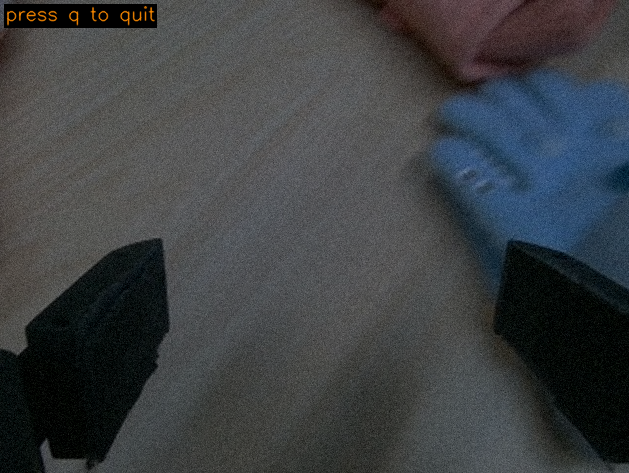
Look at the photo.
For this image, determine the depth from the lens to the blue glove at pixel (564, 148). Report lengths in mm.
159 millimeters
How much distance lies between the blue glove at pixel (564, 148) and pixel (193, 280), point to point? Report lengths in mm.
140 millimeters
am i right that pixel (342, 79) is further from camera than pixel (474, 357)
yep
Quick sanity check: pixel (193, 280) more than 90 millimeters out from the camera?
yep
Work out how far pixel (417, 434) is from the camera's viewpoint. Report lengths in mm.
121 millimeters
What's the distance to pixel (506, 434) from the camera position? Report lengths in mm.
123 millimeters
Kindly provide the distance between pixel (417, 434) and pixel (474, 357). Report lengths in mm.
30 millimeters
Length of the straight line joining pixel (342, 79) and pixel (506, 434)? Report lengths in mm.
146 millimeters
